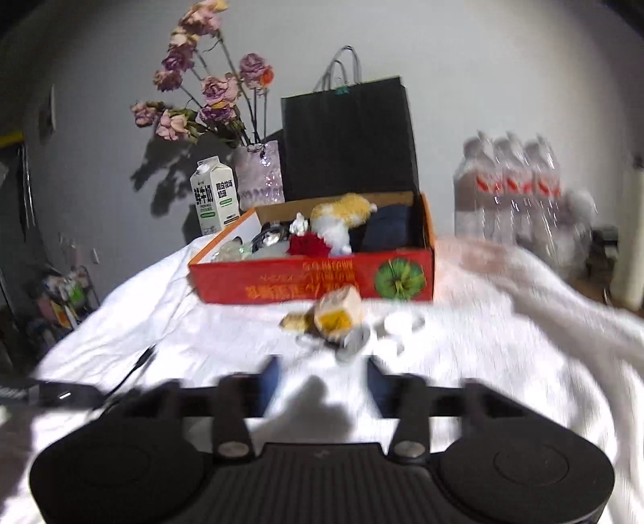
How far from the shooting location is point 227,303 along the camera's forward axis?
403 millimetres

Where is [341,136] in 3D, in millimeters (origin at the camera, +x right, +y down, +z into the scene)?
(33, -278, 489)

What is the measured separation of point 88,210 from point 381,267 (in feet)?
4.96

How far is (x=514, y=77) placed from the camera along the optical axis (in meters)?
0.38

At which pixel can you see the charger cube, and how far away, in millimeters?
(336, 313), 281 millimeters

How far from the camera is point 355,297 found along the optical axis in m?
0.29

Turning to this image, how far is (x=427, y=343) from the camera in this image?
25.3 cm

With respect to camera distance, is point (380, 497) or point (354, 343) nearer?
point (380, 497)

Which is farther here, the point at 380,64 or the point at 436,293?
the point at 380,64

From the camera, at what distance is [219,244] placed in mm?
452

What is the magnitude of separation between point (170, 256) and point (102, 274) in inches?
48.30

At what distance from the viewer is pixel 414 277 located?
12.06 inches

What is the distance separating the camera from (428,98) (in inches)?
18.62

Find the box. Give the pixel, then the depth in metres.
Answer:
[314,278], 0.339 metres

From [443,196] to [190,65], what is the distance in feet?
1.86

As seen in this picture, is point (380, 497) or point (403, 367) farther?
point (403, 367)

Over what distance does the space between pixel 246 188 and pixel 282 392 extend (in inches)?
19.23

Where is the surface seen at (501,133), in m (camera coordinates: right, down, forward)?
(0.344, -0.302, 0.444)

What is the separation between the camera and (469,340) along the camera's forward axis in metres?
0.24

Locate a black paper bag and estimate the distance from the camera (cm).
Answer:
(347, 136), 48.5 cm
